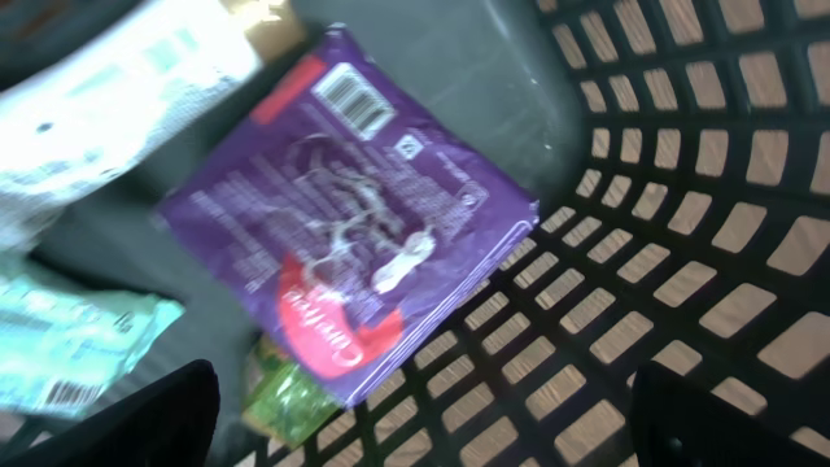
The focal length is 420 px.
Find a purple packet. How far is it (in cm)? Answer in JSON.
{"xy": [350, 247], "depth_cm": 17.4}
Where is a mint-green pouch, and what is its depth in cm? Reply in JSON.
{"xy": [65, 344], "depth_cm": 20.7}
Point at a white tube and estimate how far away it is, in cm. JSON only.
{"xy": [105, 90], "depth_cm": 17.0}
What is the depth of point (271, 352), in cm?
22.7
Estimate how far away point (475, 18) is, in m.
0.239
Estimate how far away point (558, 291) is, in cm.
21.6
